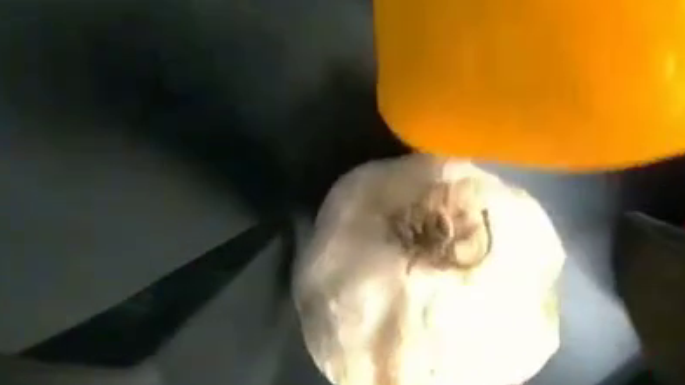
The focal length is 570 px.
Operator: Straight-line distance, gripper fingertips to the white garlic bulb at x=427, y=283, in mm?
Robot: 17 mm
